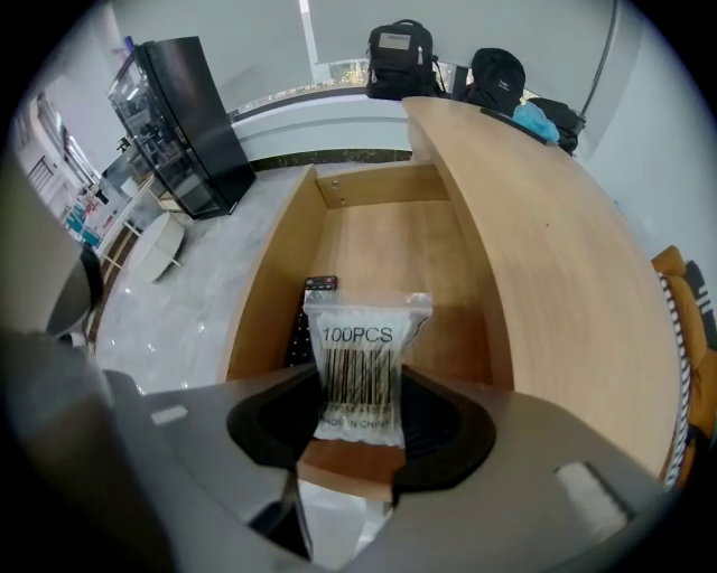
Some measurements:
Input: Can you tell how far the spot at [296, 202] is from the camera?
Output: around 19.3 centimetres
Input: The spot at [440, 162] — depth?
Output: around 12.8 centimetres
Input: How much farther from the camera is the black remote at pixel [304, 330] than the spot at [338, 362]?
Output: around 8.1 centimetres
